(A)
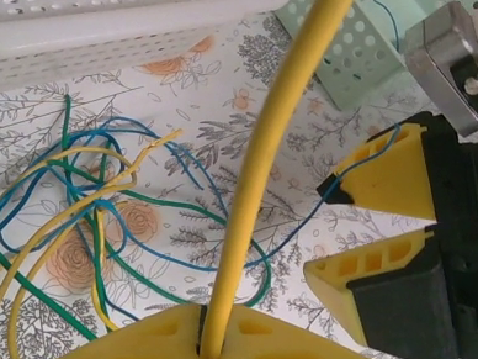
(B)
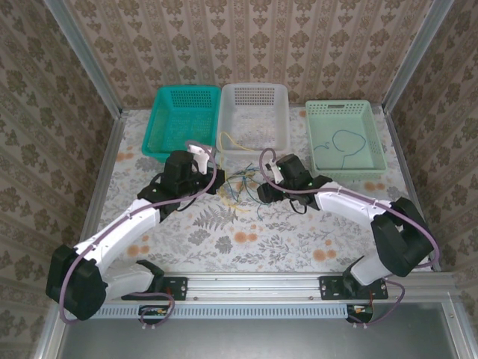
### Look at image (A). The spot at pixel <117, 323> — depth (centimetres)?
27.0 cm

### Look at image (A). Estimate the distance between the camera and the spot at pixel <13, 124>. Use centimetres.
28.7 cm

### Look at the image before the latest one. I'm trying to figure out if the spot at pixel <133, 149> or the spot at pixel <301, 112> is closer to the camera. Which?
the spot at pixel <133, 149>

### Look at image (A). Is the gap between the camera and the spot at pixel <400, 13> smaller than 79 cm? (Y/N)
Y

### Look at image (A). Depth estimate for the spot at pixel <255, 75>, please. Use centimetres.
40.7 cm

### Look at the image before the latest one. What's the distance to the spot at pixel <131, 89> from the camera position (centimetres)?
34.0 cm

